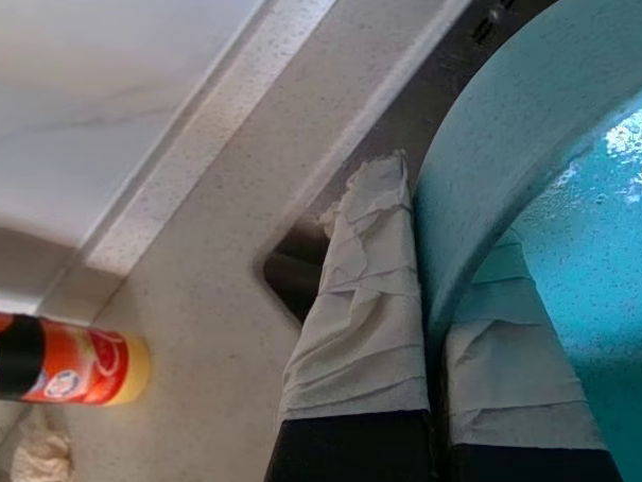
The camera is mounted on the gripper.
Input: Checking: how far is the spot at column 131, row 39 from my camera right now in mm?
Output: 452 mm
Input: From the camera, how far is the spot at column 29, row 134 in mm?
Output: 452 mm
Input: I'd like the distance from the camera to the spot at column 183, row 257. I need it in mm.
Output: 537 mm
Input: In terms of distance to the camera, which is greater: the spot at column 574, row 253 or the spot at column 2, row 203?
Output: the spot at column 2, row 203
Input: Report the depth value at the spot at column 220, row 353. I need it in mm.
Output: 491 mm
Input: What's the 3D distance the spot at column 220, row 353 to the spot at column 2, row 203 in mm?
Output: 180 mm
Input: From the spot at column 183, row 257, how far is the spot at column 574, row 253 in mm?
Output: 403 mm
